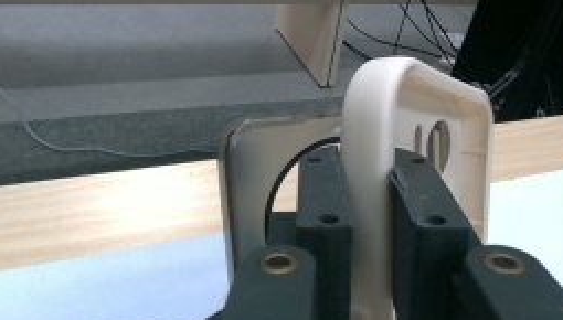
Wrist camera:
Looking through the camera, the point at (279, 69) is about 6 feet away.
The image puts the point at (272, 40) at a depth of 7 feet.
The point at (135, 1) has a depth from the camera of 5 feet.
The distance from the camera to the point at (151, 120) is 5 feet.
